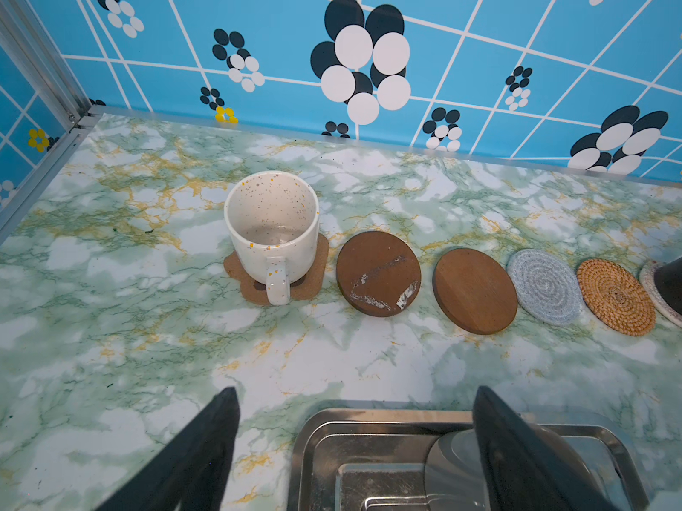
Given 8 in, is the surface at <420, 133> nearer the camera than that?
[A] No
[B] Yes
A
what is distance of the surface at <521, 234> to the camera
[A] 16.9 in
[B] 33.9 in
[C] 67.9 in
A
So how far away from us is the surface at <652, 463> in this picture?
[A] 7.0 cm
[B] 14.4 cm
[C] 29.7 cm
C
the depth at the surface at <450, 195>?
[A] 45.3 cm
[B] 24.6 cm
A
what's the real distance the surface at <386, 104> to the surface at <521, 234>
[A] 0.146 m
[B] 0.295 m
B
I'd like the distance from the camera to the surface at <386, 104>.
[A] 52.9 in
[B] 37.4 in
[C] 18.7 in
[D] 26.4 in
C
